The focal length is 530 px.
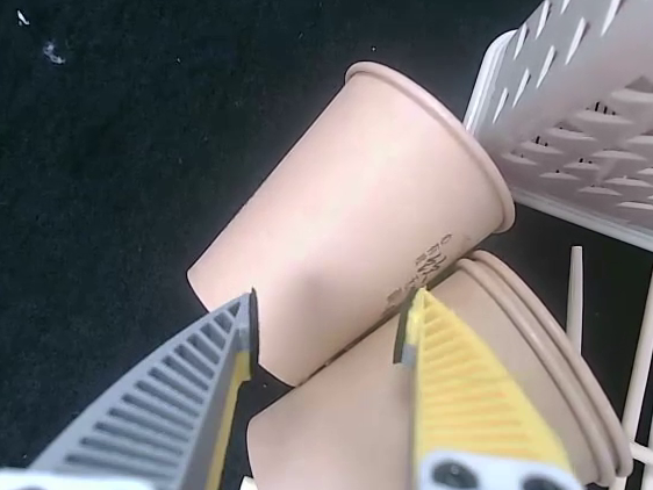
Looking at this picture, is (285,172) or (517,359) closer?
(517,359)

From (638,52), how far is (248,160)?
137mm

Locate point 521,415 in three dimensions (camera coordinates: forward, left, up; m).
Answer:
(0.095, -0.034, -0.030)

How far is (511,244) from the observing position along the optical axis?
0.22 meters

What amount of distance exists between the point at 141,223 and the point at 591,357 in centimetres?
18.8

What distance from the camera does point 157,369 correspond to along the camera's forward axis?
99 millimetres

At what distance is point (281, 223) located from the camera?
158 mm

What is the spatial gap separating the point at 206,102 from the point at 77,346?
0.11m

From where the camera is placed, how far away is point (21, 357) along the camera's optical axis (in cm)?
19.5

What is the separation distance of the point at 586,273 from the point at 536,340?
0.10m

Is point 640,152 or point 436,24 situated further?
point 436,24

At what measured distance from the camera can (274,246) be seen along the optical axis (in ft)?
0.52

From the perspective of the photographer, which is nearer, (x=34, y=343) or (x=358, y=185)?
(x=358, y=185)

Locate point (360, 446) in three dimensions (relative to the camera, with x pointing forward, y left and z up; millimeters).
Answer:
(142, -9, -53)

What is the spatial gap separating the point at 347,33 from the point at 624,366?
17.9 centimetres

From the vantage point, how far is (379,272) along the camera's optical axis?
15.6cm

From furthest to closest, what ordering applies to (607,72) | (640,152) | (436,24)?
(436,24)
(640,152)
(607,72)

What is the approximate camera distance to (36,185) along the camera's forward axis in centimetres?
20.3

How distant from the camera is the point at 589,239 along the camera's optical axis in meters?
0.23

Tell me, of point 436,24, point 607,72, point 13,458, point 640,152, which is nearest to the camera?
point 607,72

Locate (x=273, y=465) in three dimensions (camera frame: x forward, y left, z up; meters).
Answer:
(0.148, 0.015, -0.061)

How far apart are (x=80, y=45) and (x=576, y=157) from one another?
0.627ft

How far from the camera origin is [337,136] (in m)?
0.16
